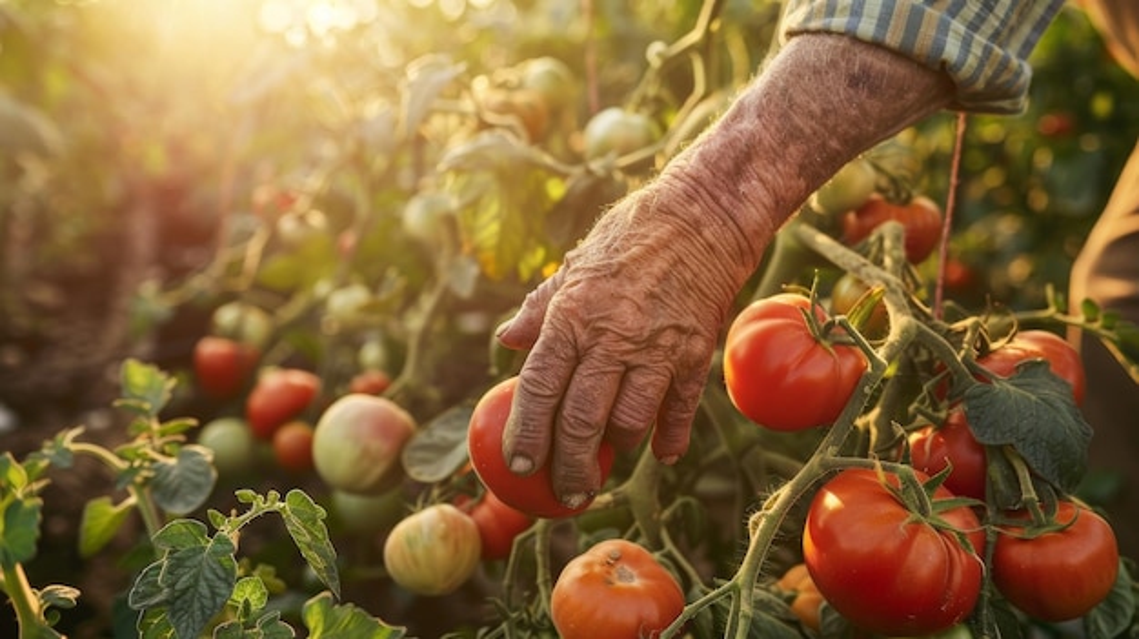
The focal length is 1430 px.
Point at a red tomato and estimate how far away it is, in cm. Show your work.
Location: (497, 468)
Edges: (473, 412), (568, 516)
Apparent size = sqrt((568 - 473)^2 + (516 - 412)^2) = 141 px
Real size ≈ 7.5 cm
Distance = focal length * real size / apparent size = 1430 * 7.5 / 141 = 76.1 cm
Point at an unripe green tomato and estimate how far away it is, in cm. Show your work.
Location: (361, 443)
Edges: (328, 485), (392, 401)
Apparent size = sqrt((392 - 328)^2 + (485 - 401)^2) = 106 px
Real size ≈ 7.5 cm
Distance = focal length * real size / apparent size = 1430 * 7.5 / 106 = 101.2 cm
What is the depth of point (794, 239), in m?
0.942
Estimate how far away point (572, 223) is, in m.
1.044
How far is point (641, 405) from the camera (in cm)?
73.2
